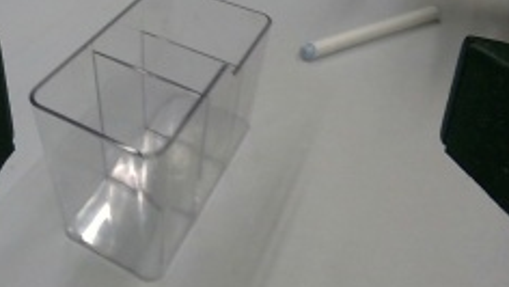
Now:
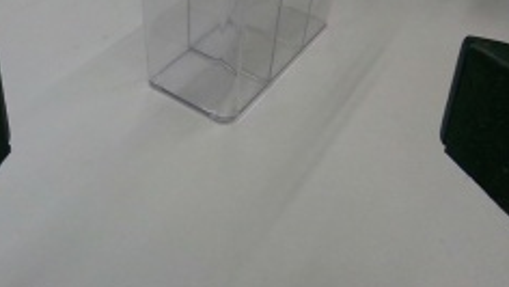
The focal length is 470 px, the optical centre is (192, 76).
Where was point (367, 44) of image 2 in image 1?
[291, 147]
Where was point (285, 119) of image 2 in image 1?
[215, 265]
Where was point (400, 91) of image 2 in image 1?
[326, 211]
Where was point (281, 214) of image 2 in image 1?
out of view
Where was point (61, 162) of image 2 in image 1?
out of view
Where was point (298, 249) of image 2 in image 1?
out of view
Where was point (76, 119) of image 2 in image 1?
out of view
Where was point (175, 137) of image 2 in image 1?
out of view
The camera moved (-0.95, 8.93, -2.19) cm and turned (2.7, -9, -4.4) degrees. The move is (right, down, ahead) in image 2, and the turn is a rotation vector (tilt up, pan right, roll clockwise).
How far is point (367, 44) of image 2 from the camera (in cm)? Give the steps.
Match in image 1: (291, 147)
Lens distortion: small
With the camera's turn undone = (291, 147) rotated by (-2.7, 9, 4.4) degrees = (366, 184)
Disparity in y = 184 − 44 = 140 px
Pixels from centre = 184 − 76 = 108 px
Depth = (focal length × move down − pixels from centre × move ahead) ÷ disparity = (470 × 8.93 − 108 × (-2.19)) ÷ 140 = (4197.1 − (-236.52)) ÷ 140 = 4433.62 ÷ 140 = 31.7 cm
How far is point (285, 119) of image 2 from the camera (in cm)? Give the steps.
Match in image 1: (215, 265)
Lens distortion: small
With the camera's turn undone = (215, 265) rotated by (-2.7, 9, 4.4) degrees = (275, 299)
Disparity in y = 299 − 119 = 180 px
Pixels from centre = 299 − 76 = 223 px
Depth = (focal length × move down − pixels from centre × move ahead) ÷ disparity = (470 × 8.93 − 223 × (-2.19)) ÷ 180 = (4197.1 − (-488.37)) ÷ 180 = 4685.47 ÷ 180 = 26.0 cm
